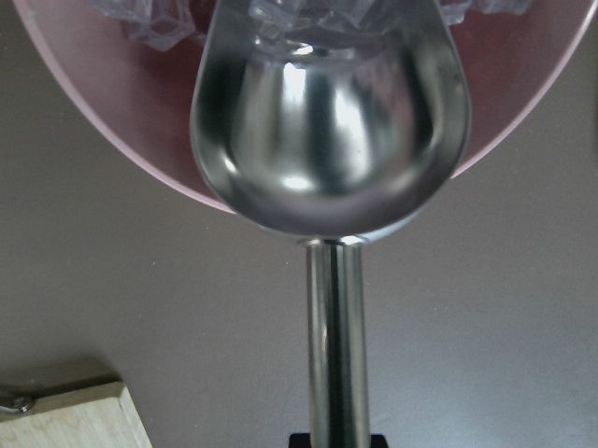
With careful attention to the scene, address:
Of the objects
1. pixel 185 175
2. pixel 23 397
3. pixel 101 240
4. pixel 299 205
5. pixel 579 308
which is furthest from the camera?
pixel 579 308

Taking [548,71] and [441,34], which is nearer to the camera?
[441,34]

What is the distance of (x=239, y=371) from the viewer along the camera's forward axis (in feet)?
1.01

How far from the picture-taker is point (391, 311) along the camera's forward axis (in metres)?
0.31

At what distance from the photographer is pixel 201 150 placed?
142 millimetres

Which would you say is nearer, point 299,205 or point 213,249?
point 299,205

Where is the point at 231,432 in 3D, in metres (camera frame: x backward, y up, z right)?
(-0.327, -0.159, -0.052)

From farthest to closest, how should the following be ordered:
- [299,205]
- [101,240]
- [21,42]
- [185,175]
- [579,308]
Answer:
[579,308] → [101,240] → [21,42] → [185,175] → [299,205]

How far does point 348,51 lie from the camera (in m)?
0.15

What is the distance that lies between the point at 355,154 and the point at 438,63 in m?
0.04

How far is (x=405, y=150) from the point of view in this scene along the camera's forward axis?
5.55 inches

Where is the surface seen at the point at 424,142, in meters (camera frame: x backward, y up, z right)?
(-0.142, 0.026, 0.041)

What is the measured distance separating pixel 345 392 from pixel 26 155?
221mm

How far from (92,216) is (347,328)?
196 mm

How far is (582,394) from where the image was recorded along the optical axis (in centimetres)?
36.4

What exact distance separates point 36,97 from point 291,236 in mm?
182

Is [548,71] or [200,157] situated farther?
[548,71]

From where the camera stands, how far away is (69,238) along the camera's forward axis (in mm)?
257

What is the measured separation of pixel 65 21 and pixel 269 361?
0.24m

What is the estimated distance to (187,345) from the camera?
295 mm

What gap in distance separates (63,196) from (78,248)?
0.03m

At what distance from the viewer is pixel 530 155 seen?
0.28 metres

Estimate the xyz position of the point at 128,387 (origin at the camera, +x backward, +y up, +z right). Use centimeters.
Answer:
(-30.0, -11.5, -11.9)
